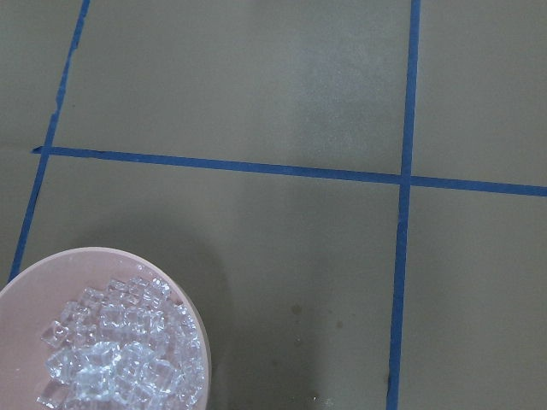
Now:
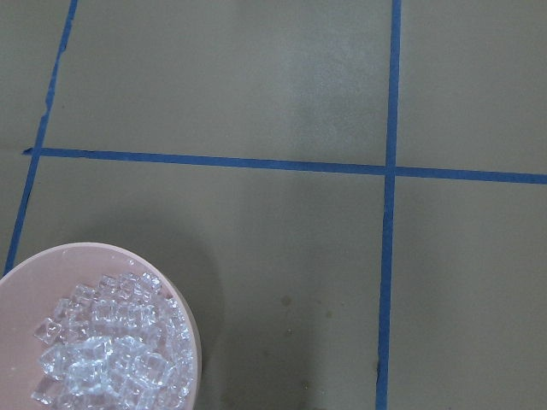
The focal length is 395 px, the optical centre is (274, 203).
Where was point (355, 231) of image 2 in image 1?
[368, 240]
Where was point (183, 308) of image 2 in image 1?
[194, 317]
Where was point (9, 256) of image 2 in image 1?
[16, 258]
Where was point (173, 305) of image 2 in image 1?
[183, 312]
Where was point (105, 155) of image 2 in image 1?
[115, 155]
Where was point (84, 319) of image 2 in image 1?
[91, 323]
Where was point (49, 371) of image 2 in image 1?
[56, 375]
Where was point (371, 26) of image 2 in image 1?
[388, 31]
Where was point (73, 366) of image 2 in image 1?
[80, 373]
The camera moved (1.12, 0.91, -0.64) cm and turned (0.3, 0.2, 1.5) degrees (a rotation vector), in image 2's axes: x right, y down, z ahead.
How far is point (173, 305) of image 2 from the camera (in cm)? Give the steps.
Same point in image 1: (183, 312)
Lens distortion: small
With the camera's turn undone = (183, 312) rotated by (-0.3, -0.2, -1.5) degrees = (184, 317)
Disparity in y = 317 - 305 = 12 px
Pixels from centre = 317 - 203 = 114 px
Depth = (focal length × move down - pixels from centre × move ahead) / disparity = (395 × 0.91 - 114 × (-0.64)) / 12 = (359.45 - (-72.96)) / 12 = 432.41 / 12 = 36.0 cm
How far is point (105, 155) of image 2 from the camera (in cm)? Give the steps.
Same point in image 1: (115, 155)
Lens distortion: small
With the camera's turn undone = (115, 155) rotated by (-0.3, -0.2, -1.5) degrees = (112, 161)
Disparity in x = 112 - 105 = 7 px, too small to triangulate
Estimated depth ≈ 45.5 cm
